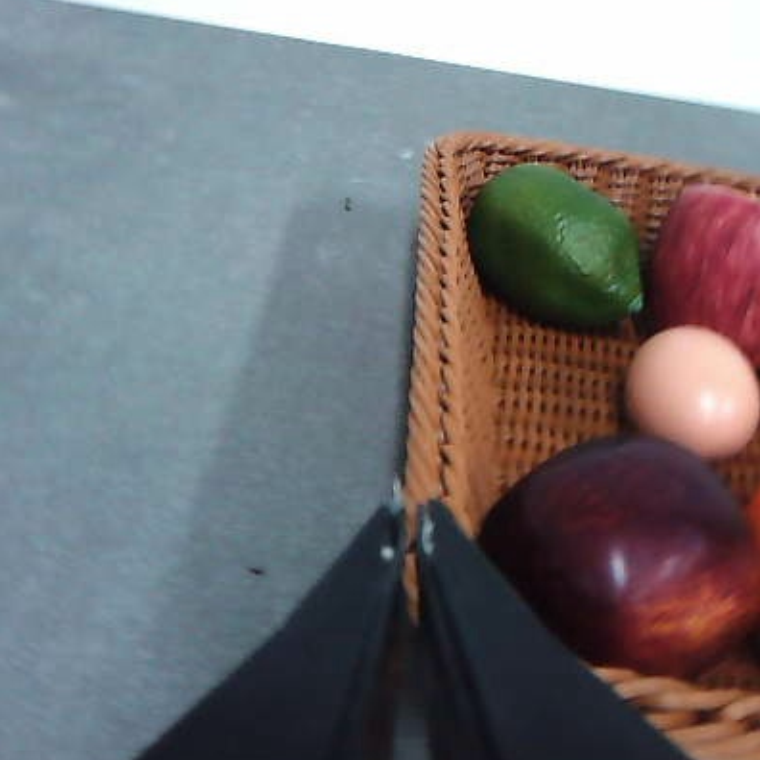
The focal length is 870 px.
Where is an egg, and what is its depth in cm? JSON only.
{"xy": [693, 388], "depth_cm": 29.1}
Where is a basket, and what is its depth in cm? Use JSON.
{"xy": [511, 388], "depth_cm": 33.8}
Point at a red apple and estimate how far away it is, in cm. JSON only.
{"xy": [745, 263], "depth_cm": 33.0}
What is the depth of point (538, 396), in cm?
33.2
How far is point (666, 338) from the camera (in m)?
0.316
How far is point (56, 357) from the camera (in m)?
0.324
